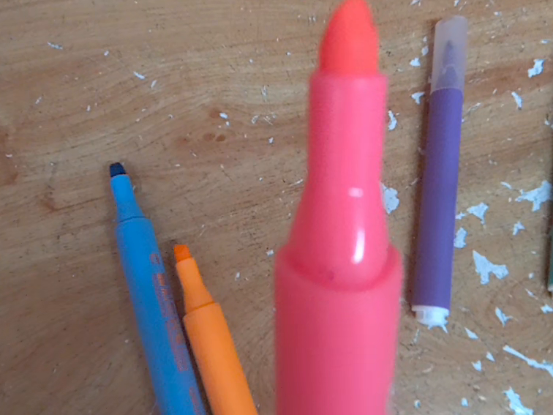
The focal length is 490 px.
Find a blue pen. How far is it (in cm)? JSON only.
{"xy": [156, 318], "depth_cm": 18.8}
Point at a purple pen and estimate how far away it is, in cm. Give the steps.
Pixel: (449, 34)
Edges: (428, 325), (455, 17)
Apparent span = √((455 - 428)² + (325 - 17)²) = 309 px
True span ≈ 13.4 cm
Distance = focal length · true span / apparent span = 490 · 13.4 / 309 = 21.2 cm
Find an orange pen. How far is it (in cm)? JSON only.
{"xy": [220, 369], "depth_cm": 18.7}
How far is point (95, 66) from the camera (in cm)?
22.3
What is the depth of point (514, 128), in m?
0.24
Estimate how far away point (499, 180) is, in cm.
23.0
